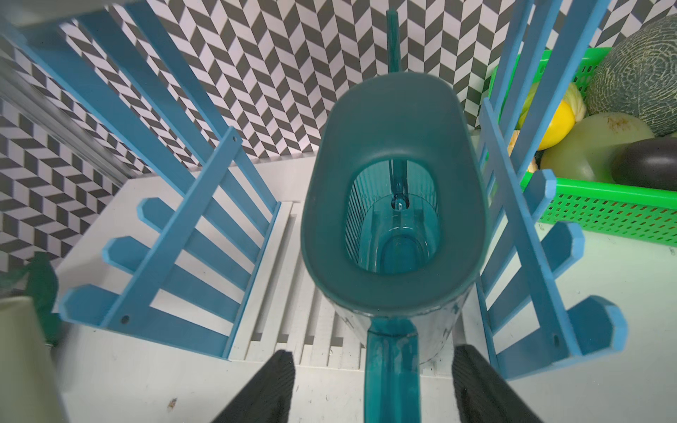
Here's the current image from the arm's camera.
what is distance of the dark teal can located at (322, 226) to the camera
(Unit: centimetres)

11.8

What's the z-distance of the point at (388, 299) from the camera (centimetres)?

9.6

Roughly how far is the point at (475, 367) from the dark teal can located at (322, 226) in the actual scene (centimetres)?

7.9

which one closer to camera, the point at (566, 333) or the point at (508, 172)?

point at (566, 333)

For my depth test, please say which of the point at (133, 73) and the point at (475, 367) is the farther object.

point at (133, 73)

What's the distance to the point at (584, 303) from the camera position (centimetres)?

11.2

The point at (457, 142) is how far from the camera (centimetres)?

13.2

